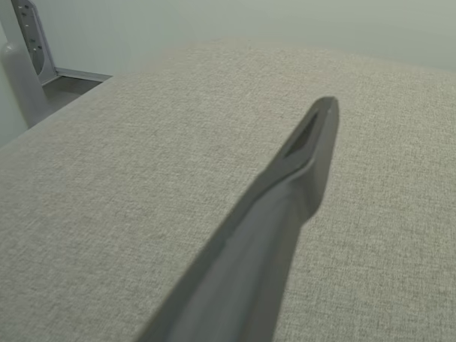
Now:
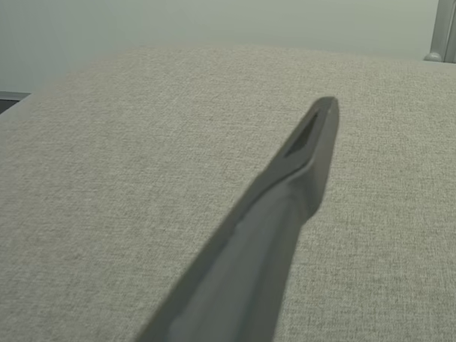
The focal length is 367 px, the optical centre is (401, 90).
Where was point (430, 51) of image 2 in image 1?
out of view
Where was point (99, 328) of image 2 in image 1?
hidden
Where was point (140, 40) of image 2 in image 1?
[202, 33]
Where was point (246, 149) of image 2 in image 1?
hidden
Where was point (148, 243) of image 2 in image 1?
hidden
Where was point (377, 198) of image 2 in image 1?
[440, 209]
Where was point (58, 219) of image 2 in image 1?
[145, 198]
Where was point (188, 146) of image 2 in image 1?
[261, 140]
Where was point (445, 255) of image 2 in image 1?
out of view
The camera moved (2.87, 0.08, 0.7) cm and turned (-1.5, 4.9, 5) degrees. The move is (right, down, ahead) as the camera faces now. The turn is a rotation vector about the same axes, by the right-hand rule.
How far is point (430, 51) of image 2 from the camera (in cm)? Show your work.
Same point in image 1: out of view, so can't triangulate
Estimated depth ≈ 79.6 cm
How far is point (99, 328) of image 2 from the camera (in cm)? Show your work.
Same point in image 1: hidden, so can't triangulate
Estimated depth ≈ 16.7 cm
